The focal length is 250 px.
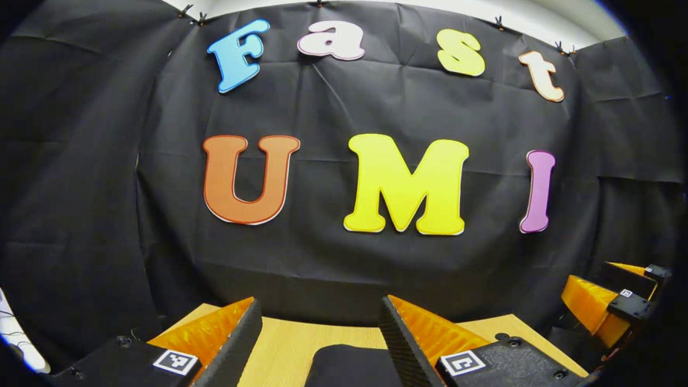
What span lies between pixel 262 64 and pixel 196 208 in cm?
54.3

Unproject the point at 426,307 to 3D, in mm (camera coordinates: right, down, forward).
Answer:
(237, 361, 602)

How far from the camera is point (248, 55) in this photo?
67.0 centimetres

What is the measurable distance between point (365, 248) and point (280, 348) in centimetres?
36.4

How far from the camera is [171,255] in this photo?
0.622 metres

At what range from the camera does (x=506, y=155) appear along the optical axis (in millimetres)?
603

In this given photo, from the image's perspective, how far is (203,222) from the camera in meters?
0.624

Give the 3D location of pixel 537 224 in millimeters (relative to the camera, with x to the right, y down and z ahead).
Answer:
(596, 101, 581)

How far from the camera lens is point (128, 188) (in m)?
0.580

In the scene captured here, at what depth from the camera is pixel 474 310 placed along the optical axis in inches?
23.95

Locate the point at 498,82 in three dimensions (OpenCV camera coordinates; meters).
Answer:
(0.513, -0.413, 0.616)

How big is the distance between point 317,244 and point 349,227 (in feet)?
0.310

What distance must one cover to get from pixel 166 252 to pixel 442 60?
3.617 feet

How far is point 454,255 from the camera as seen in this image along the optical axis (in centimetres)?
59.3

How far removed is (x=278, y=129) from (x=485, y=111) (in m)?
0.608

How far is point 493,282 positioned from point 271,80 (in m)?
0.951

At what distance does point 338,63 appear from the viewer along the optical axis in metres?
0.628

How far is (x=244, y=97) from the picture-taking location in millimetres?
650
